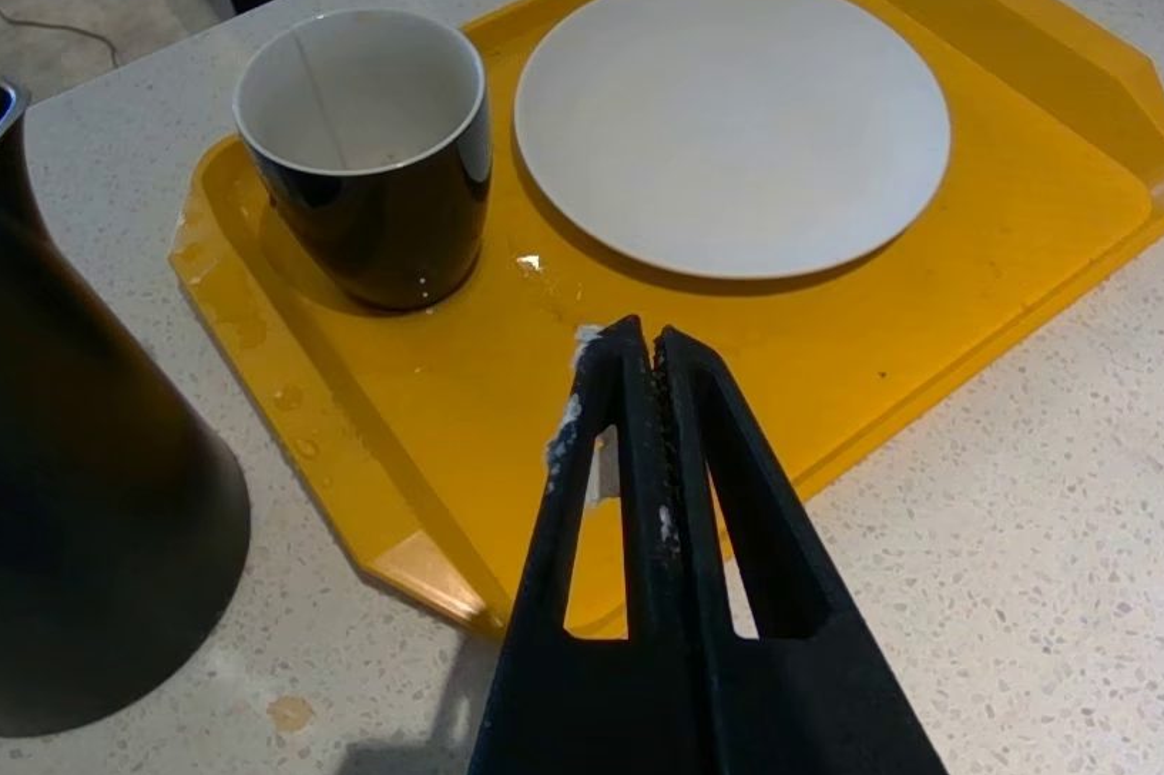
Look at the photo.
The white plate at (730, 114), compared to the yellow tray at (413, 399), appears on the right side in the image.
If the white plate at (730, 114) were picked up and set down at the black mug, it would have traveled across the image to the left.
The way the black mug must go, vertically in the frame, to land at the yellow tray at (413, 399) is down.
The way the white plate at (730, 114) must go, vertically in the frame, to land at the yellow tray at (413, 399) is down.
